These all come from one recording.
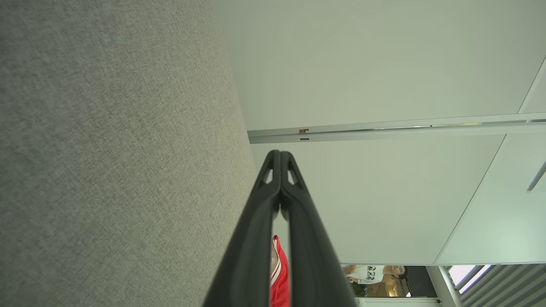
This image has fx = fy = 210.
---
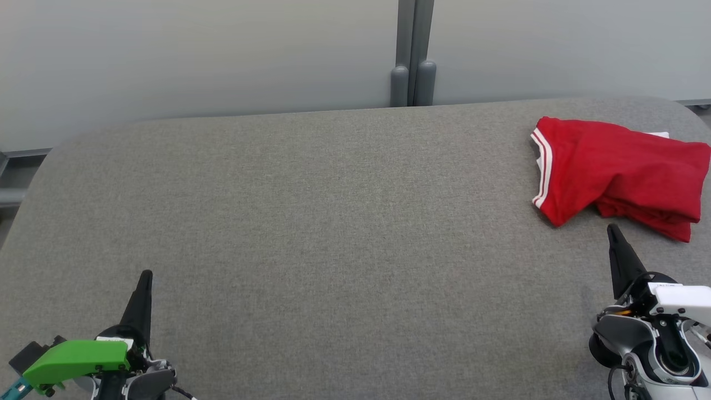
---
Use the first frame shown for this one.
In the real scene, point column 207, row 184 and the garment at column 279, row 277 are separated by 36.8 cm, point to point.
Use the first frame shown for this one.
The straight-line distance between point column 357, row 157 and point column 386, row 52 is 39.7 cm.
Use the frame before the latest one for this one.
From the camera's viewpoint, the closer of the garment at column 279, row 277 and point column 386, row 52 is the garment at column 279, row 277.
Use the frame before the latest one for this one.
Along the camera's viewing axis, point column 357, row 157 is 84.1 cm out.
